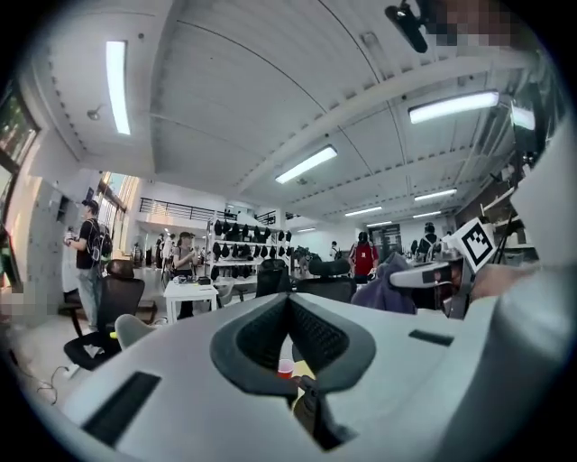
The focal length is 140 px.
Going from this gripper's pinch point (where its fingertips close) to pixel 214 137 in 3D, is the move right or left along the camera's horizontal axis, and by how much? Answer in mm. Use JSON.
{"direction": "left", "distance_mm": 1124}

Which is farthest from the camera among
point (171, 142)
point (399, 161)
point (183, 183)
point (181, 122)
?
point (183, 183)

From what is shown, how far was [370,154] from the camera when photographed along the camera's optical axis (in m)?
2.107

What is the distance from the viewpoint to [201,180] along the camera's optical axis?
2.888m

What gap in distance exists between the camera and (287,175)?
2285mm

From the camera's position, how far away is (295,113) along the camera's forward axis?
4.736ft

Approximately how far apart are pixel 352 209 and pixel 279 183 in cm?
319.6

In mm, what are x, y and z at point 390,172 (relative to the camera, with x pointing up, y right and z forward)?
(1241, 2349, 2499)

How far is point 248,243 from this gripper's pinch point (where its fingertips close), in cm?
288.6

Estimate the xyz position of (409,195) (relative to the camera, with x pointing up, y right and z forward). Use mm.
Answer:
(1069, 4044, 3502)

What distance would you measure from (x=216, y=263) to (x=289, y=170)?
212.4cm

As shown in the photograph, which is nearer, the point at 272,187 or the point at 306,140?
the point at 306,140

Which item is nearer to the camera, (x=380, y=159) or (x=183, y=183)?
(x=380, y=159)

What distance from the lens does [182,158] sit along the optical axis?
2060mm

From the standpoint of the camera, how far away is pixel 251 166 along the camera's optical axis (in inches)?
101.48

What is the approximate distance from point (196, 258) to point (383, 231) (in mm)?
6049

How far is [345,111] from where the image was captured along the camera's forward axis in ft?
4.065

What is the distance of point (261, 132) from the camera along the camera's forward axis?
1.748 metres

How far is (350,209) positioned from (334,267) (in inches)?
178.37

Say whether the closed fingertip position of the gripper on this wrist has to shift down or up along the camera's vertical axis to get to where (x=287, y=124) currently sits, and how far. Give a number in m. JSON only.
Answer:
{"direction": "up", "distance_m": 1.488}

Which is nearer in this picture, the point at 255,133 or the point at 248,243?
the point at 255,133

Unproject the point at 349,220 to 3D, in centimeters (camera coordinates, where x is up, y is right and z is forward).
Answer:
(27.9, 239.6, 489.4)

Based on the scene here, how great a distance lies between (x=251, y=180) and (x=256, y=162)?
0.464 meters

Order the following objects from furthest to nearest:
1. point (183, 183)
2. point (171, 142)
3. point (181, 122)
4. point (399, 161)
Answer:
point (183, 183), point (399, 161), point (171, 142), point (181, 122)

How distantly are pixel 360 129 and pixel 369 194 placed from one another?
2622 mm

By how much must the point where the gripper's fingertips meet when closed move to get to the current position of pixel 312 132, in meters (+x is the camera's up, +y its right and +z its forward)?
(1.352, 0.346, 1.498)

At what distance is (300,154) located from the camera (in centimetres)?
223.5
